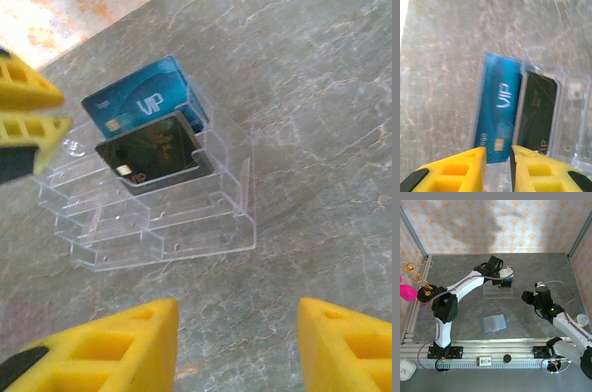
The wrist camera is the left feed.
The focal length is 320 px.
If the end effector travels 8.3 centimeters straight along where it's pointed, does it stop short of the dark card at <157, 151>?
Yes.
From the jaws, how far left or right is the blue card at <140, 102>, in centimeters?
7.2 centimeters to the left.
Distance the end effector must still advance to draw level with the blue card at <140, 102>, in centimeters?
17.2 centimeters.
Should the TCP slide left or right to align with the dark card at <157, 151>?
Left.
